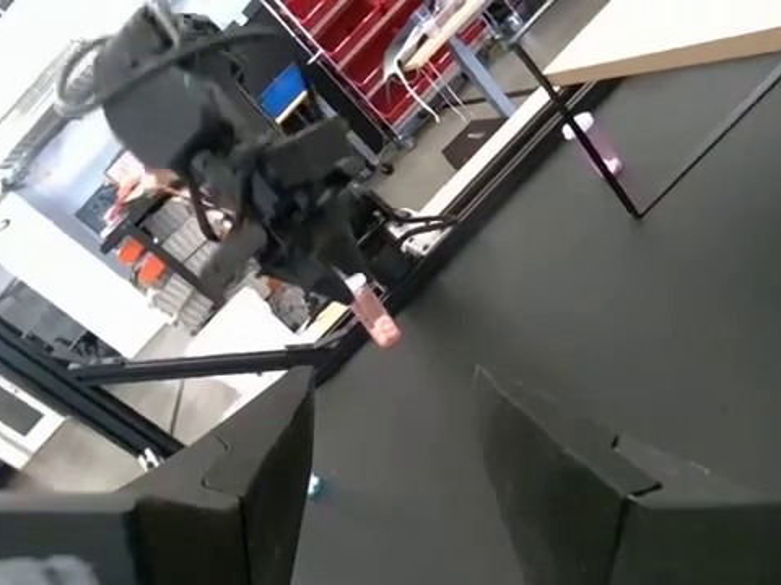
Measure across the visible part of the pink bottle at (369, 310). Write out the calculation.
True size ≈ 6.4 cm
Edges: (347, 278), (393, 343)
Size in pixels = √((393 - 347)² + (343 - 278)²) = 80 px
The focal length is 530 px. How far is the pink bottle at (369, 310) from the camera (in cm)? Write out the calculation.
Distance = focal length · true size / size in pixels = 530 · 6.4 / 80 = 42.4 cm
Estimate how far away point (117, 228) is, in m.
2.440
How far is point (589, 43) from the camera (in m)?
0.348
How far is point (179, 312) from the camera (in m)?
2.622
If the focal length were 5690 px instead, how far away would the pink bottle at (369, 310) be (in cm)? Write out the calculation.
Distance = focal length · true size / size in pixels = 5690 · 6.4 / 80 = 455.2 cm
